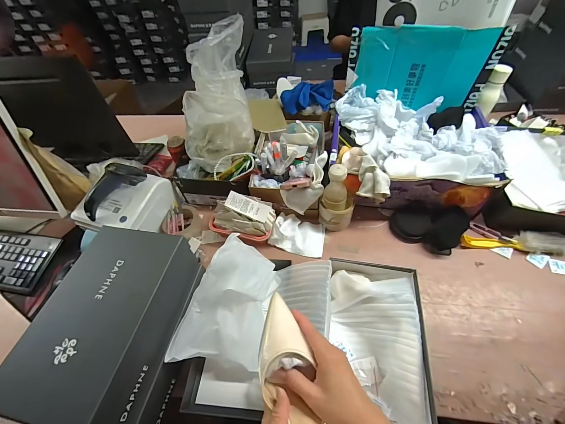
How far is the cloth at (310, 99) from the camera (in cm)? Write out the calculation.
Edges: (280, 99), (333, 93)
Real span: about 17.3 cm
Span in the image = sqrt((333 - 280)^2 + (99 - 93)^2) = 53 px
Focal length: about 260 px
Distance from the camera = focal length * real span / span in the image = 260 * 17.3 / 53 = 84.9 cm
